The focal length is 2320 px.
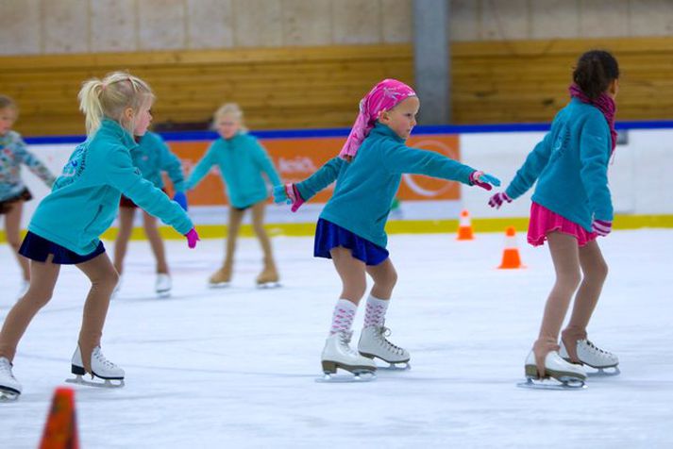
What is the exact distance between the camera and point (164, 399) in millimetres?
7993

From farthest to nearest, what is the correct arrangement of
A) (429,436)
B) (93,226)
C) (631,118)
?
1. (631,118)
2. (93,226)
3. (429,436)

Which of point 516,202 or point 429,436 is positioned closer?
point 429,436

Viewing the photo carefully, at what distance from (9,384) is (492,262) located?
9.83 m

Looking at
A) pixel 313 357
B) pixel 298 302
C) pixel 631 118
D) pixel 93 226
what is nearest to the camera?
pixel 93 226

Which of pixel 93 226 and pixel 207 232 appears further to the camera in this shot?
pixel 207 232

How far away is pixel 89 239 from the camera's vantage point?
8.13 metres

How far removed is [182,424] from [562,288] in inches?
65.8

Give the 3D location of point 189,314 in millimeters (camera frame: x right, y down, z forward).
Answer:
(-814, 498, 12847)

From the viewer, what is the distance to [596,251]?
28.2 feet

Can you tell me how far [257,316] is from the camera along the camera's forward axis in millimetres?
12529

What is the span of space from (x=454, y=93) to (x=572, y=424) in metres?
26.6

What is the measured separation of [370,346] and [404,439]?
2.57m

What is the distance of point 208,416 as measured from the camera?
741 centimetres

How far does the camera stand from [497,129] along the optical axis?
23300mm

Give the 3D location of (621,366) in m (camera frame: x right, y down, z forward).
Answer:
(1.10, 0.55, 9.01)

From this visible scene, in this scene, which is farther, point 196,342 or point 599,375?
point 196,342

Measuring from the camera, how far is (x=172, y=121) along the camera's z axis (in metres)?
33.5

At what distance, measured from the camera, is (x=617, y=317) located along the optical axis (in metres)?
11.6

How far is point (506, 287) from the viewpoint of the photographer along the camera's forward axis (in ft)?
47.6

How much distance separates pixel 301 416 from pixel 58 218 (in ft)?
4.24

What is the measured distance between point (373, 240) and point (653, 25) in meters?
24.6

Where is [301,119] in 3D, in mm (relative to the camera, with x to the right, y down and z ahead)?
(-501, -1511, 33362)
